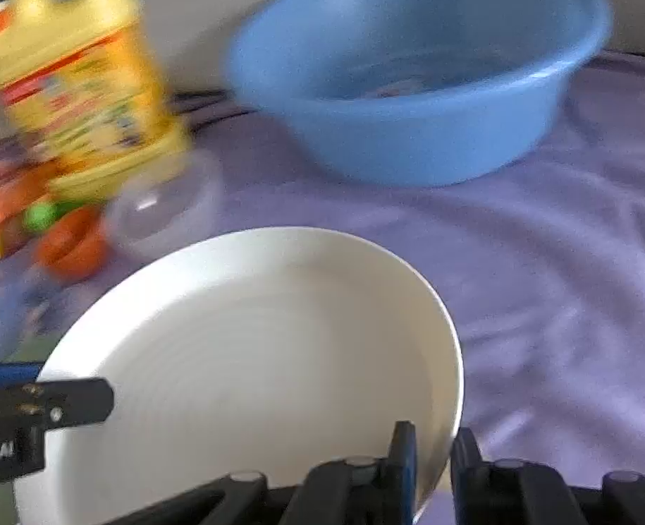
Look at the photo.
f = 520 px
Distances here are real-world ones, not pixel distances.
Measure the straight-line distance from point <100, 413> to point <539, 32>. Answer: roughly 40.4 cm
Compared to point <237, 302>, how much farther from the lens is point <539, 32>? Answer: Point <539, 32> is 16.6 cm farther back.
I need to know: is point <481, 55> nearer the camera than point <261, 238> is? Answer: no
What depth would a depth sensor at the camera report for point <251, 512>? Answer: 8.0 cm, roughly.
Not the pixel distance, the real one: how far is point <481, 55> from point <251, 512>? Answer: Roughly 45.6 cm in a straight line.
How far off is point <68, 204> from whoever took this picture? Answer: Looks like 47.1 cm.
